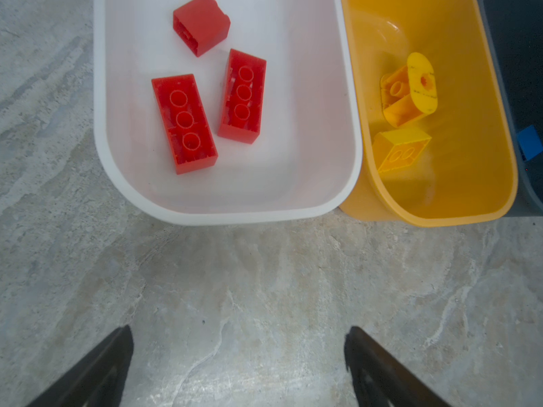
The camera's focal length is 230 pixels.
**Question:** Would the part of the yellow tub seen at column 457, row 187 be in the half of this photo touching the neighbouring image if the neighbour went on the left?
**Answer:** no

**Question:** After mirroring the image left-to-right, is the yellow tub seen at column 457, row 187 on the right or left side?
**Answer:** left

